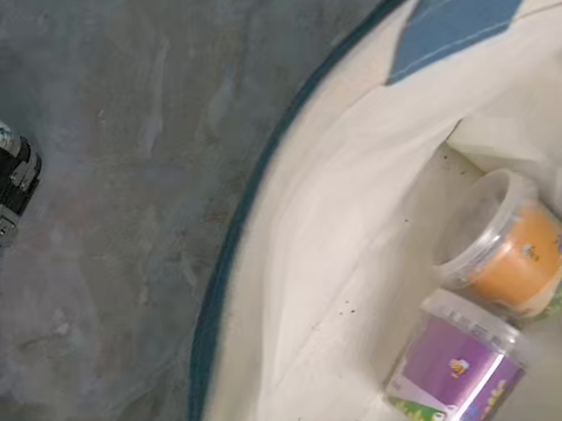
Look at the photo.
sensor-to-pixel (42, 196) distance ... 36.2 centimetres.
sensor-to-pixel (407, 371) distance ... 32.2 centimetres.
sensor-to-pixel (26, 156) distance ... 32.9 centimetres.
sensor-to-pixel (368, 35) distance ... 15.5 centimetres.
